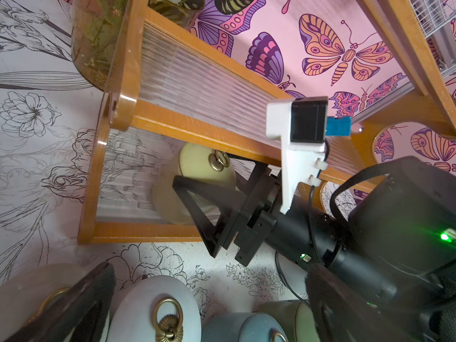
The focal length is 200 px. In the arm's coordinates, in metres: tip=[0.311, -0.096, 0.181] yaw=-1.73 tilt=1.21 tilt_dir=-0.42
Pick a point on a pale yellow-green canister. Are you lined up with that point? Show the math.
Pale yellow-green canister: at (199, 162)
Spot straight below the gripper: (147, 294)
Offset right in the image ≈ 0.024 m
Offset up in the image ≈ 0.114 m
Image right, in the arm's axes = (cos(yaw), sin(yaw)) = (cos(-1.73), sin(-1.73)) = (-0.159, -0.987)
Image up, in the arm's axes = (-sin(yaw), cos(yaw)) = (0.987, -0.159)
Move = offset right · image right + offset up · image up = 0.024 · (-0.159, -0.987) + 0.114 · (0.987, -0.159) = (0.109, -0.042) m
Goal = tip + move = (0.311, -0.096) + (0.109, -0.042) = (0.420, -0.138) m
Distance to move = √(0.109² + (-0.042)²) = 0.117 m
Lined up (within 0.02 m)? 0.117 ≥ 0.02, so no
